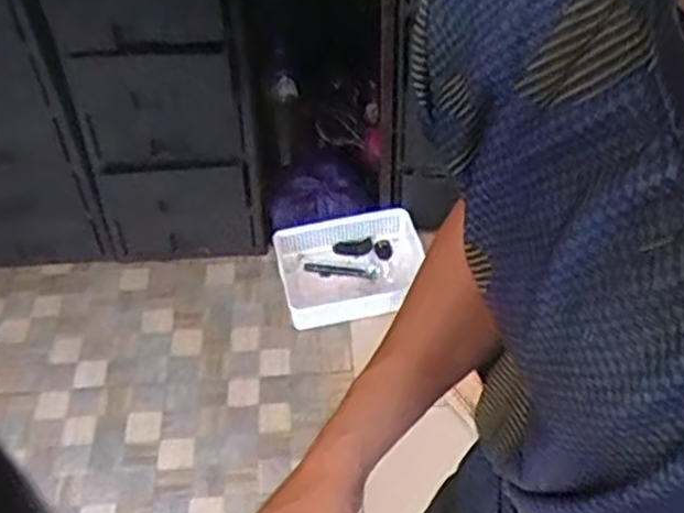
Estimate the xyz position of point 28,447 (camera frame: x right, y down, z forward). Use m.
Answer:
(-0.640, 0.390, 1.594)

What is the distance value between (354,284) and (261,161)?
35.8cm

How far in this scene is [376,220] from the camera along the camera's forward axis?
1910mm

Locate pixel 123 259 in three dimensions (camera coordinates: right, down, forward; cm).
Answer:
(-54.0, 0.7, 193.8)

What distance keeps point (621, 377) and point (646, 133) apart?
0.269ft

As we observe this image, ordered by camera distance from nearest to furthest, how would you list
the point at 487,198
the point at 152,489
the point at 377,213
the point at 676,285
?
the point at 676,285 < the point at 487,198 < the point at 152,489 < the point at 377,213

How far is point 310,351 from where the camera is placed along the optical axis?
1731 mm

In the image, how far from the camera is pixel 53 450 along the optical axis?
1.58 metres

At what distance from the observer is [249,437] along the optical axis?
5.248 feet

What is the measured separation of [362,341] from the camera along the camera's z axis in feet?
5.74

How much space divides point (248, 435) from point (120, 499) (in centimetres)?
27.3

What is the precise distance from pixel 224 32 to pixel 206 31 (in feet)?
0.17

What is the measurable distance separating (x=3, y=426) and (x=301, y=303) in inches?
26.76

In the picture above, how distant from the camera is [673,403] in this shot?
0.788ft

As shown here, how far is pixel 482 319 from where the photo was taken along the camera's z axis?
0.54 meters

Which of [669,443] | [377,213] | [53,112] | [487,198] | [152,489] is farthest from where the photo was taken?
[377,213]

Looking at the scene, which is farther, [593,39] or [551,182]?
[551,182]

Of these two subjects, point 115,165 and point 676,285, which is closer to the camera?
point 676,285

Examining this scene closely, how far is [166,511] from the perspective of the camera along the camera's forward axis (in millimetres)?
1502

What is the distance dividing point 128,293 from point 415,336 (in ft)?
4.79

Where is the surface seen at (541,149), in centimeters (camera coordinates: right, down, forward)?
(6.8, -3.7, 26.6)

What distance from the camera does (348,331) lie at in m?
1.77

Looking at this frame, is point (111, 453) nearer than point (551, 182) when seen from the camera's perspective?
No
